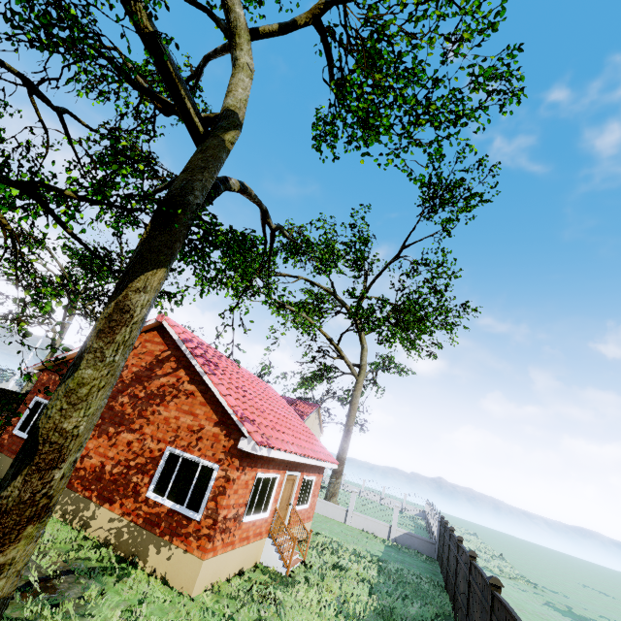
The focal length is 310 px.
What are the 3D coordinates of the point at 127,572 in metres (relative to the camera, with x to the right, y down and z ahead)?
(-4.59, 6.58, 7.79)

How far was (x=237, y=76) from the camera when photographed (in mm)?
7871

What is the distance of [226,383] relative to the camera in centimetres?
1070

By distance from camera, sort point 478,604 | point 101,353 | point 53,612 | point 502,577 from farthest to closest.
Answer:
point 502,577 > point 478,604 > point 53,612 > point 101,353

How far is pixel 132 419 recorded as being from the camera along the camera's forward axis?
415 inches

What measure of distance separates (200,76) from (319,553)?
22.0m

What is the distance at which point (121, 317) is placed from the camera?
17.6 feet

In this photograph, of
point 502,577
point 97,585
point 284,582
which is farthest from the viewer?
point 502,577

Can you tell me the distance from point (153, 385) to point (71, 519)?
438 centimetres

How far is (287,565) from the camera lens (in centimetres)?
1119

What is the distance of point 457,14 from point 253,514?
17172 millimetres

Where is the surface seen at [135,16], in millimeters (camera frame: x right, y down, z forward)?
(-3016, -5055, 5348)

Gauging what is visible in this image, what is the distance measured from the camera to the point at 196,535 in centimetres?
827

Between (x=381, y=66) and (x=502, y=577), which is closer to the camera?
(x=381, y=66)

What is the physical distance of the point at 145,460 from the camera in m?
9.70

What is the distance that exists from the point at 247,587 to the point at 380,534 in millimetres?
16323

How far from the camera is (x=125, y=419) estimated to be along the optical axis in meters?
10.6

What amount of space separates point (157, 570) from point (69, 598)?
87.2 inches

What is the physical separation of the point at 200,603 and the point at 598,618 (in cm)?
2498

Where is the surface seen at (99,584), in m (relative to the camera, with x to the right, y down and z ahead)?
(-4.81, 6.24, 7.07)

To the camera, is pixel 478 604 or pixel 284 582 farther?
pixel 284 582

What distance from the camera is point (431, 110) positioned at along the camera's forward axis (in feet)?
38.8
